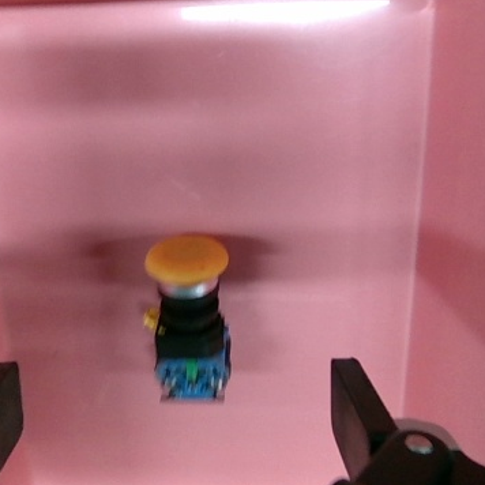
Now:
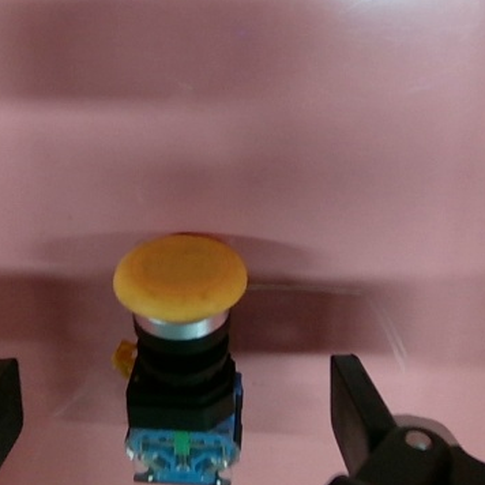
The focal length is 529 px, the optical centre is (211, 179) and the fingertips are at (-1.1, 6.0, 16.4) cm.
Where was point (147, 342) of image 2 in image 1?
[166, 302]
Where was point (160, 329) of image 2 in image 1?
[174, 292]
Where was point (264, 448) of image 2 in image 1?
[247, 371]
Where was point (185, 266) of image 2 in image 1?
[190, 246]
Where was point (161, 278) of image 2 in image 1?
[175, 258]
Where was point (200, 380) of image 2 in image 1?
[202, 326]
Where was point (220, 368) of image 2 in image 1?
[214, 318]
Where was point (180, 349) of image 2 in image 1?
[188, 305]
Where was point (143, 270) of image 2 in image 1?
[164, 254]
